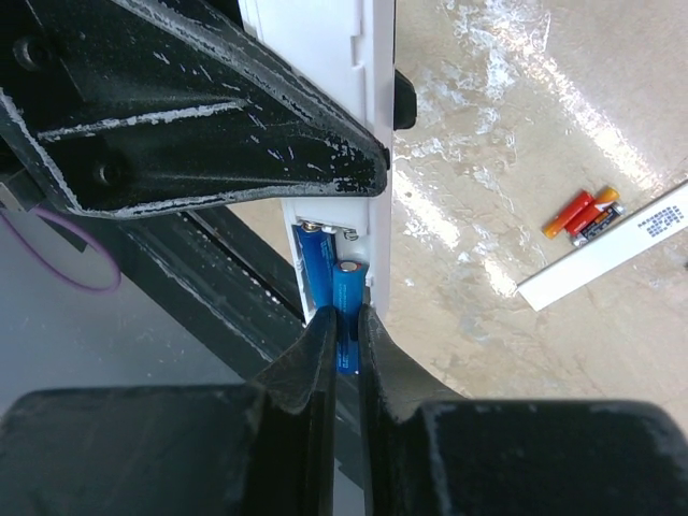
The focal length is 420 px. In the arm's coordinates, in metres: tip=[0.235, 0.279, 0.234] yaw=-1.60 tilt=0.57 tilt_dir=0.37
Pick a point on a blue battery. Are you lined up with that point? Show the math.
Blue battery: pixel (349, 273)
Where the gripper would land: (348, 315)
Gap right in the image ~ 0.004 m
Gap up in the image ~ 0.022 m
Image right, in the arm's axes = (cos(yaw), sin(yaw)) = (cos(-1.60), sin(-1.60)) = (-0.029, -1.000)
Image up, in the arm's axes = (-sin(yaw), cos(yaw)) = (1.000, -0.029)
Move = gap right * image right + gap up * image up = 0.004 * (-0.029, -1.000) + 0.022 * (1.000, -0.029) = (0.022, -0.005) m
Target = tip + move = (0.235, 0.279) + (0.022, -0.005) = (0.257, 0.274) m
Length of the move = sqrt(0.022**2 + (-0.005)**2) = 0.023 m
Lined up (within 0.02 m)? 0.023 >= 0.02, so no
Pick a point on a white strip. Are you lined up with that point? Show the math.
White strip: pixel (662, 219)
Where the gripper would land: (348, 315)
Gap right in the image ~ 0.182 m
Gap up in the image ~ -0.009 m (as if seen from straight overhead; perspective puts the point's pixel above the landing spot)
Image right, in the arm's axes = (cos(yaw), sin(yaw)) = (cos(-1.60), sin(-1.60)) = (-0.029, -1.000)
Image up, in the arm's axes = (-sin(yaw), cos(yaw)) = (1.000, -0.029)
Move = gap right * image right + gap up * image up = 0.182 * (-0.029, -1.000) + (-0.009) * (1.000, -0.029) = (-0.014, -0.182) m
Target = tip + move = (0.235, 0.279) + (-0.014, -0.182) = (0.221, 0.097) m
Length of the move = sqrt((-0.014)**2 + (-0.182)**2) = 0.183 m
Lined up (within 0.02 m)? 0.183 >= 0.02, so no
